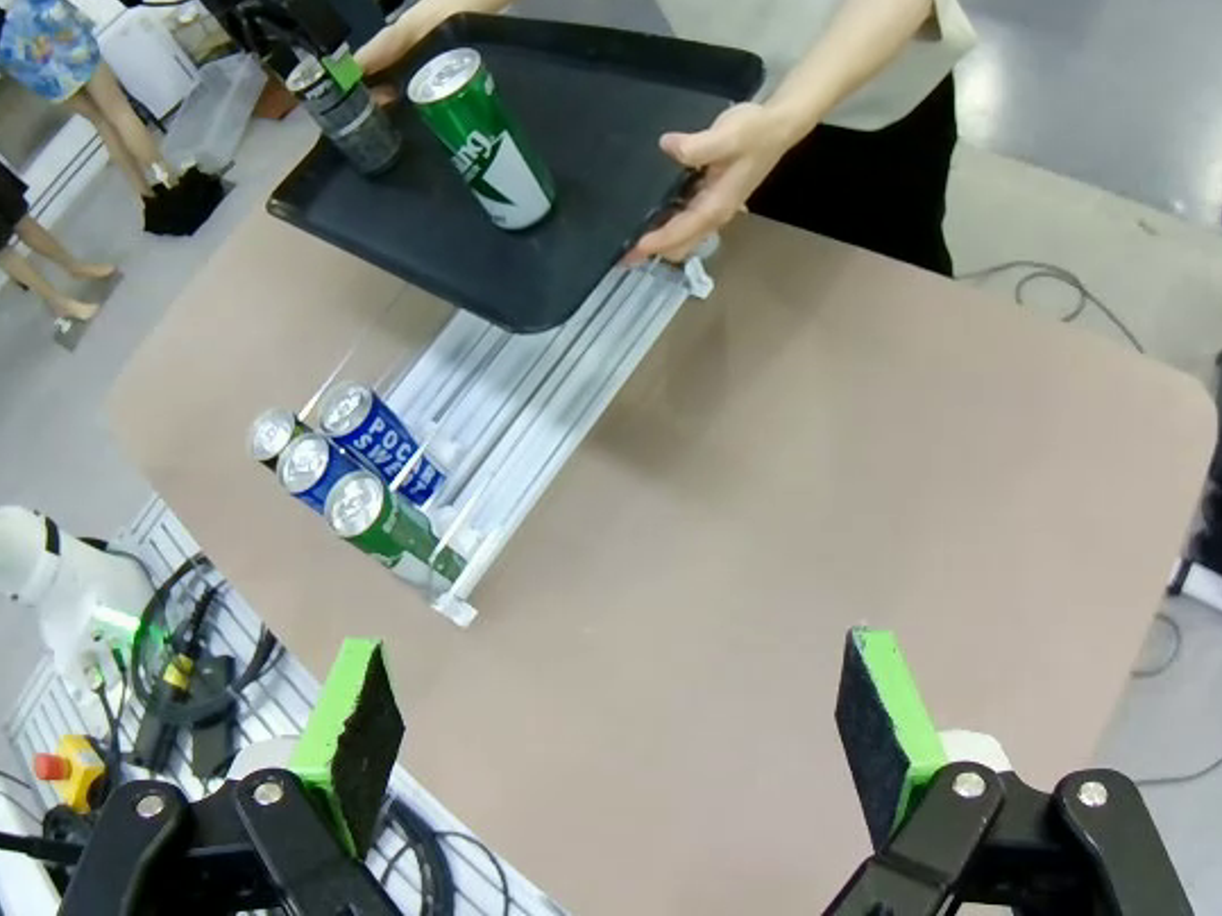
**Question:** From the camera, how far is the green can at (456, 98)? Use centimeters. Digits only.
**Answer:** 50.7

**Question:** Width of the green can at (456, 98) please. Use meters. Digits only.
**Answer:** 0.050

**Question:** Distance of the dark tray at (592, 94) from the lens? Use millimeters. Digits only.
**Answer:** 659

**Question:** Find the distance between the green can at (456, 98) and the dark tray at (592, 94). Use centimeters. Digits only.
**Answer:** 18.2

